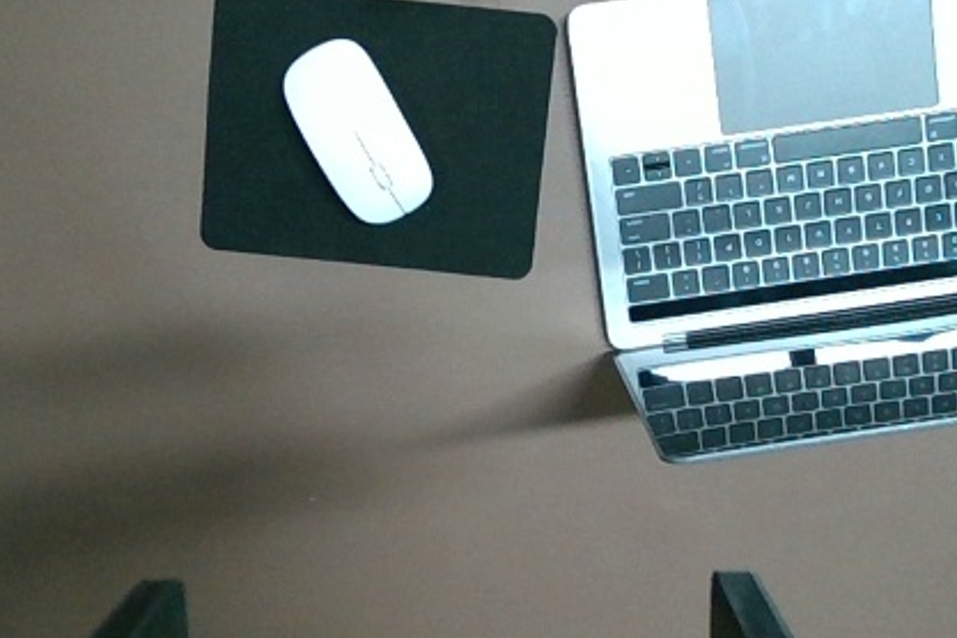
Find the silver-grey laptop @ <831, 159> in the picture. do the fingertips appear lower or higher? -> The fingertips are lower in the picture.
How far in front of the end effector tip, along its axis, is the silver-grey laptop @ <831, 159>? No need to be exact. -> It's 0.39 meters.
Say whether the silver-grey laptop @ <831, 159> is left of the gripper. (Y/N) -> N.
